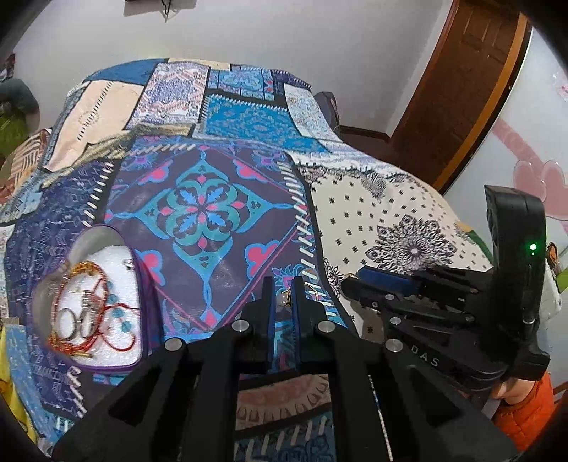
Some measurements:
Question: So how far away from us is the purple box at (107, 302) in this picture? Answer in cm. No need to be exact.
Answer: Around 9 centimetres.

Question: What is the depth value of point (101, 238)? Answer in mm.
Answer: 110 millimetres.

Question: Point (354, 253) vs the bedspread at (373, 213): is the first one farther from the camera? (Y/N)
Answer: N

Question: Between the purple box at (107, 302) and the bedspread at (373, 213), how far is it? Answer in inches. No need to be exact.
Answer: It's about 11 inches.

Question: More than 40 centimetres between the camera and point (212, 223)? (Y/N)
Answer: N

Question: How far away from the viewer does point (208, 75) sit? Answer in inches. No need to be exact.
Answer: Its depth is about 18 inches.

